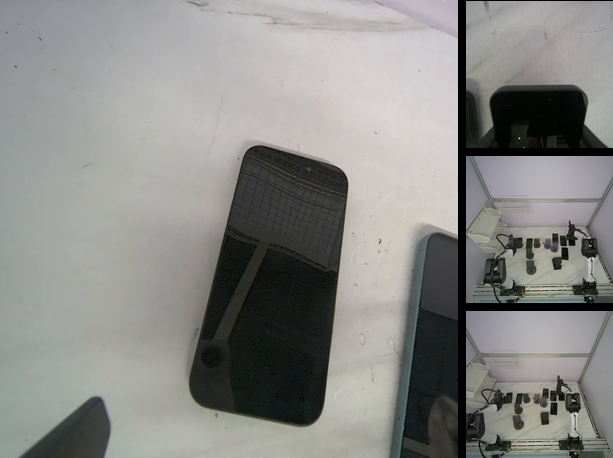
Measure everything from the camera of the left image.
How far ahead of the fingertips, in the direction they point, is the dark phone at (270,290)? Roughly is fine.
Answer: 0.09 m
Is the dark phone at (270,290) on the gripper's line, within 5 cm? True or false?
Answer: True
